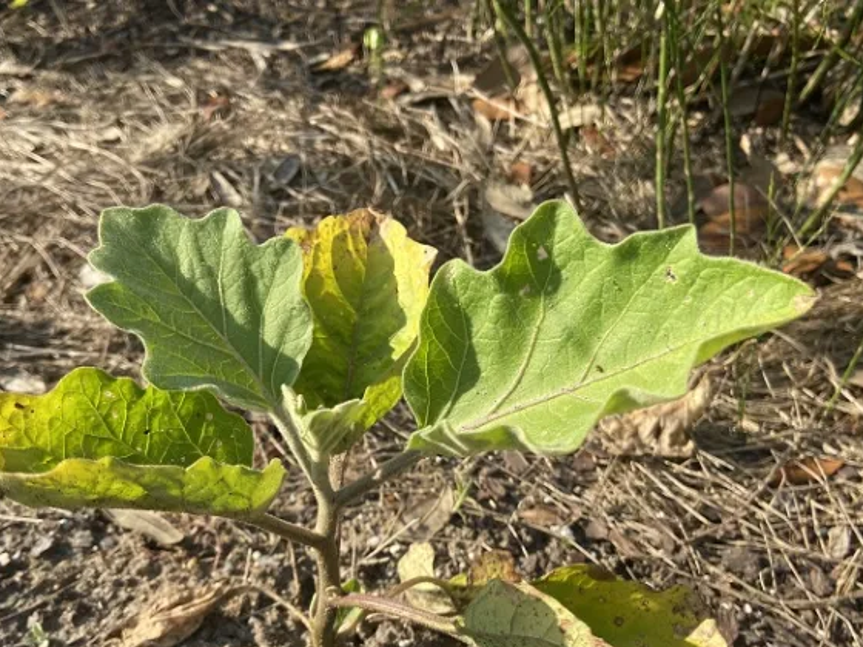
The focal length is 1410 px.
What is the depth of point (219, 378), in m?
0.463
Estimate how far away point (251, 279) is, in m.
0.464
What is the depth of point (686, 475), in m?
0.677
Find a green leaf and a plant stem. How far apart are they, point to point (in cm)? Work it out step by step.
Green leaf: pixel (575, 331), depth ≈ 43.9 cm
Plant stem: pixel (325, 610), depth ≈ 50.6 cm
Gap in the image plane ≈ 12.3 cm
Depth gap = 50.6 - 43.9 = 6.7 cm
Total distance = √(gap in the image plane² + depth gap²) = √(12.3² + 6.7²) = 14.0 cm
